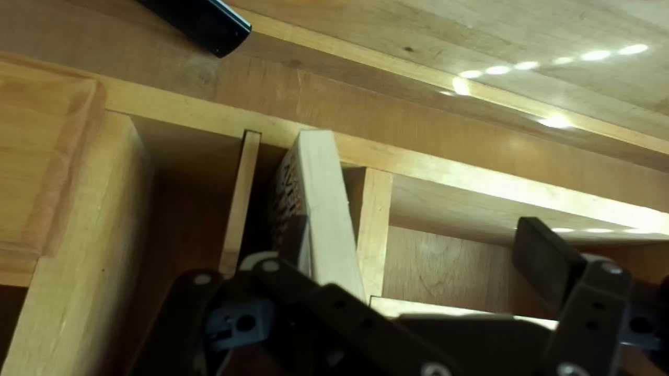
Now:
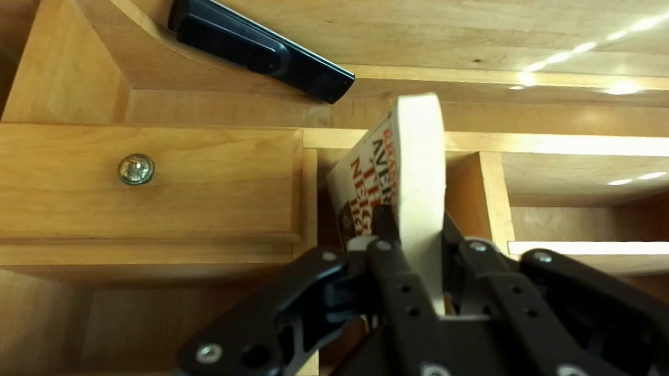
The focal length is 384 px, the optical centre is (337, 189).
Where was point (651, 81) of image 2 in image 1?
[584, 120]
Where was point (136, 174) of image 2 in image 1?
out of view
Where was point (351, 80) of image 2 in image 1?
[245, 33]
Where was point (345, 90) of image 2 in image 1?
[237, 43]
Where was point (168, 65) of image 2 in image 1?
out of view
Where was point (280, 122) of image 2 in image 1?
[145, 66]
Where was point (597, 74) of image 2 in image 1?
[533, 99]
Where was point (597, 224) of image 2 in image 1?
[494, 263]
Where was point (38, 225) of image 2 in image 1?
out of view
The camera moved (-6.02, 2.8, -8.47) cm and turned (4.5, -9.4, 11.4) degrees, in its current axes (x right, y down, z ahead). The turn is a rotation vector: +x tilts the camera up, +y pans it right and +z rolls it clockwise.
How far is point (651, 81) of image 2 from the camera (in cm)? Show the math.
Match in image 1: (584, 120)
Lens distortion: small
With the camera's turn undone = (584, 120) rotated by (-4.5, 9.4, -11.4) degrees = (660, 85)
Shift in x = 660 - 651 = 9 px, too small to triangulate
Depth by eye: about 48.0 cm
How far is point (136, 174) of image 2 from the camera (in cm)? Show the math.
Match in image 1: out of view, so can't triangulate
Depth by eye: about 23.8 cm
